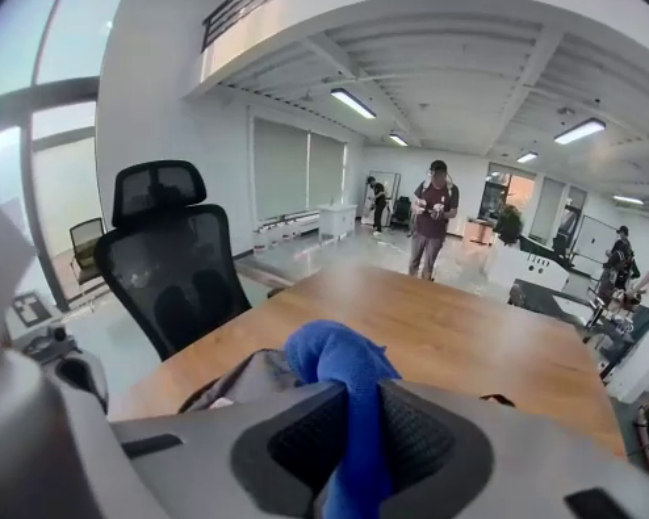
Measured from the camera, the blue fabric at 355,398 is 0.09 metres away.
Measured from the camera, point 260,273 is 2.94 metres away.
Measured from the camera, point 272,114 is 3.51 metres away.
